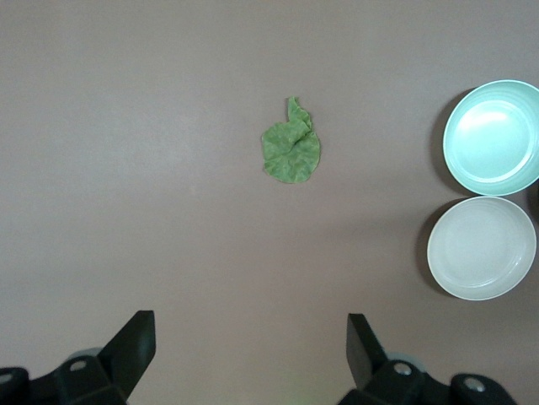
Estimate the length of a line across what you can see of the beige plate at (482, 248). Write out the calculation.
True size: about 19.6 cm
Edges: (481, 197), (481, 299)
Size in pixels = 299 - 197 = 102 px
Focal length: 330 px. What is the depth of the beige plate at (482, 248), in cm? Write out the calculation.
Distance = focal length * true size / size in pixels = 330 * 19.6 / 102 = 63.4 cm
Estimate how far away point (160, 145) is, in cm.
59.5
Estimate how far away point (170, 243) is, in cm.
62.4
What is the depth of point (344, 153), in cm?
59.4
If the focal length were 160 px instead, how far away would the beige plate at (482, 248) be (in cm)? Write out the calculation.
Distance = focal length * true size / size in pixels = 160 * 19.6 / 102 = 30.7 cm
